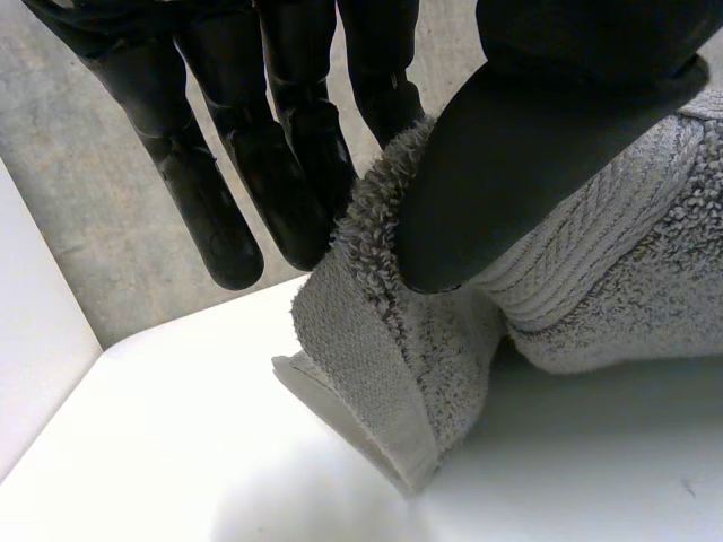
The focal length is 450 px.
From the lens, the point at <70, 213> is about 57 cm away.
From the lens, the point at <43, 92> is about 53 cm away.
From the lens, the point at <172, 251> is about 61 cm away.
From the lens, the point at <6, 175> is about 53 cm away.
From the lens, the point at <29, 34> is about 52 cm away.
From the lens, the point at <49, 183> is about 56 cm away.
